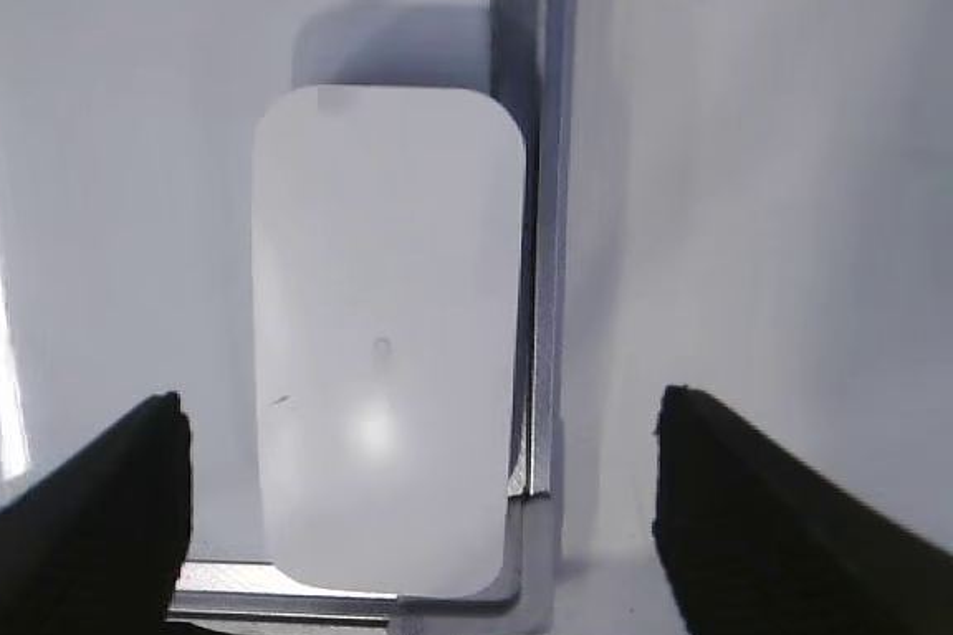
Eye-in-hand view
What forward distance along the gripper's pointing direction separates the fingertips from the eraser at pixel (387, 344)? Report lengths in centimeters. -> 6.9 cm
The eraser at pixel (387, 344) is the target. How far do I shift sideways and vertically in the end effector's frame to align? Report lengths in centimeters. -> left 0.6 cm, then down 2.2 cm
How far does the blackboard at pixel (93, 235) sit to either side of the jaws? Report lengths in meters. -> left 0.090 m
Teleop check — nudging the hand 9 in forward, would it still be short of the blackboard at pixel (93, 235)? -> no
